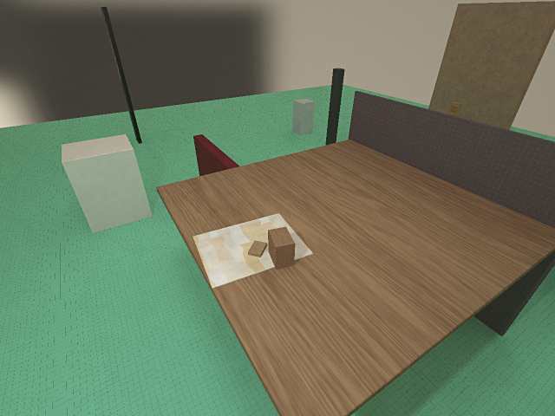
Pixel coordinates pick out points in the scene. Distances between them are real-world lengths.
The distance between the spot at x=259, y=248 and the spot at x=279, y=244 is 12.4 centimetres.
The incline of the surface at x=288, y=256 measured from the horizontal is 90 degrees.
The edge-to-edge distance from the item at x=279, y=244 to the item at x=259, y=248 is 1.4 centimetres.
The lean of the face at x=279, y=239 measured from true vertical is 90 degrees.
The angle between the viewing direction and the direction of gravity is 57 degrees.
